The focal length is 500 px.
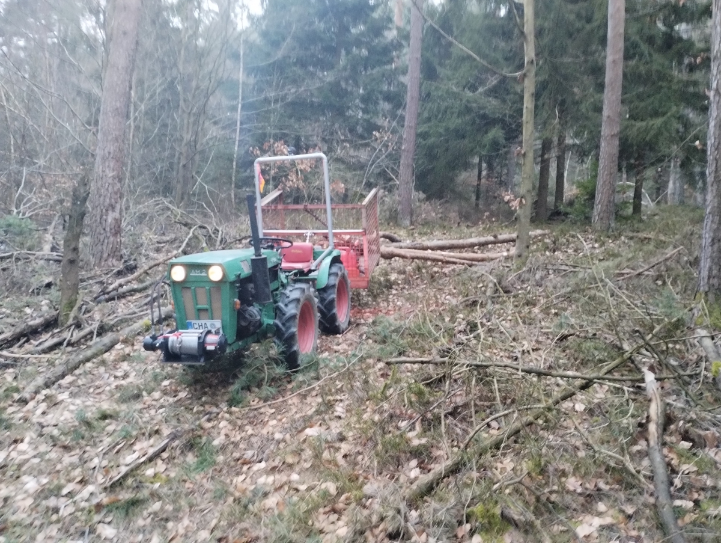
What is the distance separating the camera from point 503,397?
4.12 meters

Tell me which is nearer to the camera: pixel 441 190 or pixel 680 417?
pixel 680 417

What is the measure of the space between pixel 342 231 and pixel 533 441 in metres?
4.99

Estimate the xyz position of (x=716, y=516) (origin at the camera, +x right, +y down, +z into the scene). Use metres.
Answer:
(1.88, 1.29, 2.66)

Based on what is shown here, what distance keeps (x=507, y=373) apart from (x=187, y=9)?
1841 cm

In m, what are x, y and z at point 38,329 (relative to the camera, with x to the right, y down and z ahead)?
(-4.32, 0.78, 6.75)

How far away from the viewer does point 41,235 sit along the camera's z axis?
395 inches

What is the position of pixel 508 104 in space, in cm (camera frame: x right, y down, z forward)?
(480, -543, 1641)

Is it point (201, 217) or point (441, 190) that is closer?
point (201, 217)

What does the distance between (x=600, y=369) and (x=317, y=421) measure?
240 cm

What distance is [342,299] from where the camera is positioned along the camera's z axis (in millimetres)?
7160

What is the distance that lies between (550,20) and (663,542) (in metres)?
14.9

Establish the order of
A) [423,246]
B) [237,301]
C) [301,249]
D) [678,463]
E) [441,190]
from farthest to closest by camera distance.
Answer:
[441,190], [423,246], [301,249], [237,301], [678,463]

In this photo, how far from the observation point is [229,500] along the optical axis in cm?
360

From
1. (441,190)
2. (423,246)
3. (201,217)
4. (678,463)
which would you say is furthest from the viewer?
(441,190)

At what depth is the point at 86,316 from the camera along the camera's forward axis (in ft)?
22.9

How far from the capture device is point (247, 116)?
2020cm

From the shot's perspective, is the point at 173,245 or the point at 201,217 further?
the point at 201,217

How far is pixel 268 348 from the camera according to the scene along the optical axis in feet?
17.4

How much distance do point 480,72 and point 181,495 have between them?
57.4 ft

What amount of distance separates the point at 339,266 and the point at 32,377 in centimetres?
381

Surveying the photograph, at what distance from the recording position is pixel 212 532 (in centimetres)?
332

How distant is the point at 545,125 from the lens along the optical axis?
48.6 ft
